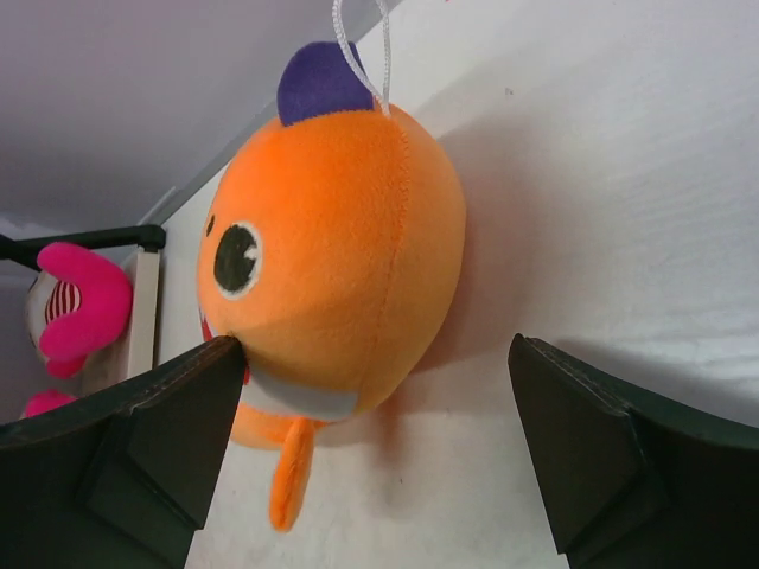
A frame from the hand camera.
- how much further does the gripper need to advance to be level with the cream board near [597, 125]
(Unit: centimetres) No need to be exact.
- 6cm.
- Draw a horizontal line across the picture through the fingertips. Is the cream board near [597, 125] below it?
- No.
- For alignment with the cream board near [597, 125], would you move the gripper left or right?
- Right.
